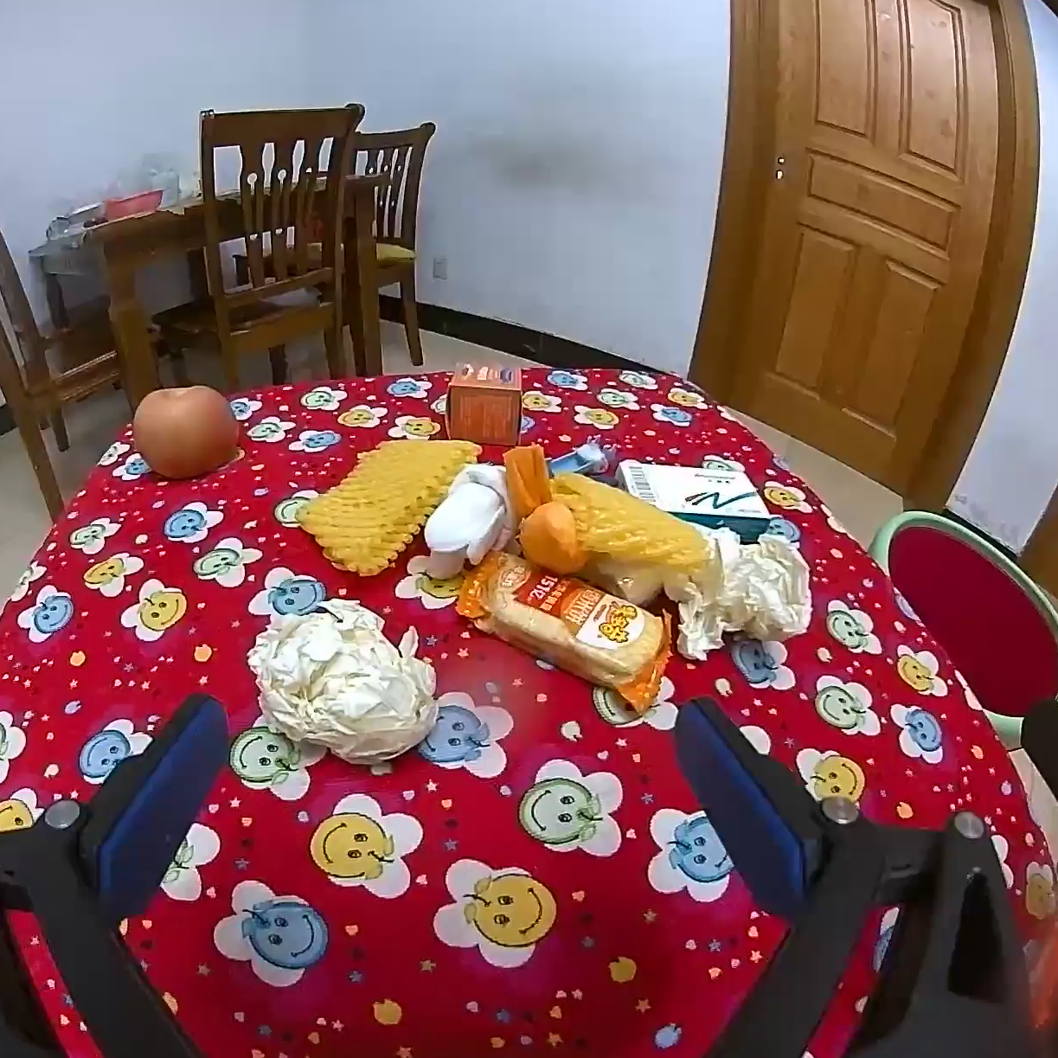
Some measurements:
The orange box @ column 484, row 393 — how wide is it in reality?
4.9 centimetres or so.
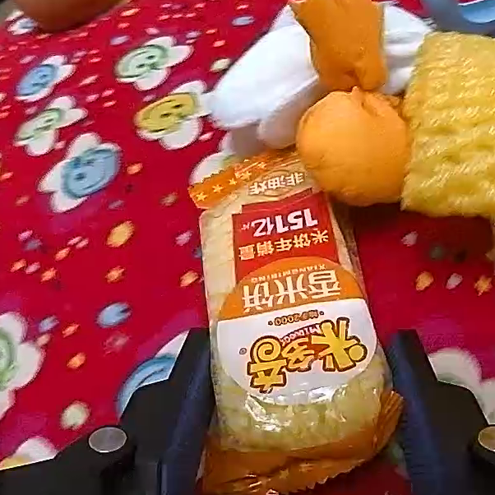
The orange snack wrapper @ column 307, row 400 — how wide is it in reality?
3.6 centimetres or so.
